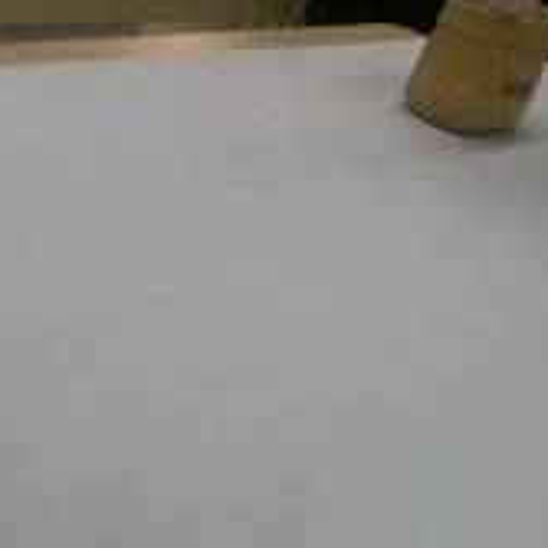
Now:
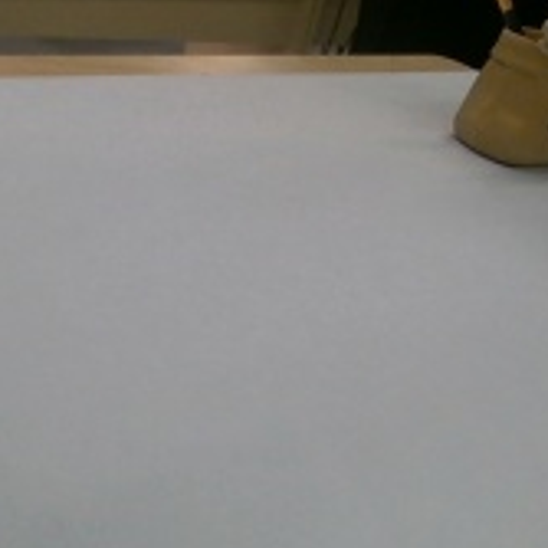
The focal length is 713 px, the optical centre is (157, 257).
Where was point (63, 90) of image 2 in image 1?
out of view
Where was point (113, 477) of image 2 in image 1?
[45, 505]
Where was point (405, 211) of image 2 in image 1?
[356, 189]
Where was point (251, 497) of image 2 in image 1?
[195, 514]
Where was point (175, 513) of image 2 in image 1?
[113, 540]
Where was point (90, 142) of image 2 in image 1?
[25, 136]
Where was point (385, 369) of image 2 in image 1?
[338, 360]
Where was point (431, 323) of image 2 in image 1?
[385, 307]
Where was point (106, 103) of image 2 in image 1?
[43, 93]
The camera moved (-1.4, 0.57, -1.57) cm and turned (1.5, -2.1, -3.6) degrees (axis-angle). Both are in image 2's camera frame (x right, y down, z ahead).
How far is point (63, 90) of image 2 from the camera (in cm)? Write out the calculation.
Match in image 1: out of view, so can't triangulate
Depth by eye ≈ 44.3 cm
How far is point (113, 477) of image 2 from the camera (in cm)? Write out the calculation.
Match in image 1: (45, 505)
Lens distortion: small
Corrected for the turn = (45, 505) rotated by (-1.5, 2.1, 3.6) degrees = (55, 518)
Parallax in x = 55 - 113 = -58 px
Pixels from centre = 55 - 157 = -102 px
Depth = (focal length · move right - pixels from centre · move ahead) / parallax = (713 · (-1.4) - (-102) · (-1.57)) / (-58) = (-998.2 - 160.14) / (-58) = -1158.34 / (-58) = 20.0 cm
